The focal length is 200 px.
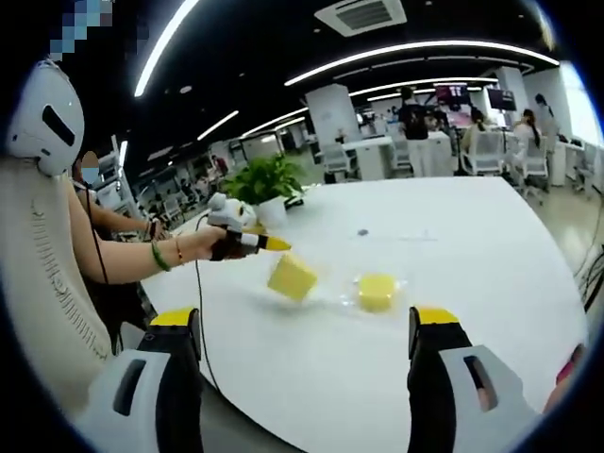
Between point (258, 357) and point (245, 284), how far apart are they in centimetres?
27.2

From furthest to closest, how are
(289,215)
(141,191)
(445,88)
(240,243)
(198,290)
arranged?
(141,191)
(445,88)
(289,215)
(198,290)
(240,243)

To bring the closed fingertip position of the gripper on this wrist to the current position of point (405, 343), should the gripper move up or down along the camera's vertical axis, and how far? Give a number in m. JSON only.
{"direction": "down", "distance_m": 0.154}

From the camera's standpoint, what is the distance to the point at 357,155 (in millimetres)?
3084

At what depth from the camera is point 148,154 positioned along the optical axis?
424.5cm

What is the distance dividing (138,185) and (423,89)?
31.032 ft

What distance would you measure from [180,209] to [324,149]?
4454 mm

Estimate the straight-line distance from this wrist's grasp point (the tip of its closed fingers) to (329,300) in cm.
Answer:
32.6

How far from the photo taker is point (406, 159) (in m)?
2.687

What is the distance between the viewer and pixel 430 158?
2308mm

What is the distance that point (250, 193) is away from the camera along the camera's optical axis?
2.742ft

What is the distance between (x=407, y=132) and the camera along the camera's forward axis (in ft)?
7.632

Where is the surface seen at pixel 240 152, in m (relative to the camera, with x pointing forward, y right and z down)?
(5.393, -1.859, -2.081)

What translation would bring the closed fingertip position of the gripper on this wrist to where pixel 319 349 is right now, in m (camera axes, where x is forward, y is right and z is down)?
(0.190, 0.018, 0.179)

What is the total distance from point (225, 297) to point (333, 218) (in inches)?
20.33

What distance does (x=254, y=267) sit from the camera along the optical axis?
2.135 feet

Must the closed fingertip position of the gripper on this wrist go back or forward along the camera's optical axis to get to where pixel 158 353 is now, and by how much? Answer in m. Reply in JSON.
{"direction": "back", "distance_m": 0.074}

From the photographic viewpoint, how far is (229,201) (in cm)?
41.3

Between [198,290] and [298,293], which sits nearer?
[298,293]

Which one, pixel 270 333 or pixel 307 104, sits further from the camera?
pixel 307 104

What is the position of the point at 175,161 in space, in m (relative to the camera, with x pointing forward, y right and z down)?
(4.773, -3.762, -1.802)

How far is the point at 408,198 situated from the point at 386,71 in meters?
5.891

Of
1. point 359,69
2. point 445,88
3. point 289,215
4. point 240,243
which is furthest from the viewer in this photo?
point 359,69

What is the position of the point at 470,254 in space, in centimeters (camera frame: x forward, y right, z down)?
(37.6, 42.8, 8.0)

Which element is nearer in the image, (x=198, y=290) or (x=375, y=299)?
(x=375, y=299)

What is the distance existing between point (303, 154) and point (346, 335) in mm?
5835

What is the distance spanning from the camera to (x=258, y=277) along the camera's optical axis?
1.920 ft
